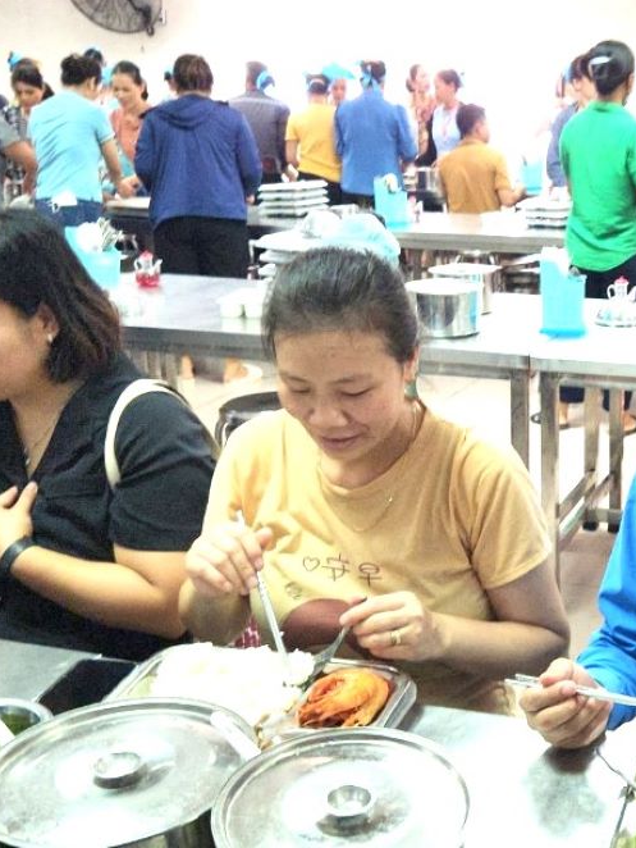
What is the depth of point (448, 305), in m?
3.332
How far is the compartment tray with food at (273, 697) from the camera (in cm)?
134.2
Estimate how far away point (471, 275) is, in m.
3.691
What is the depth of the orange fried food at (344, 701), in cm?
128.2
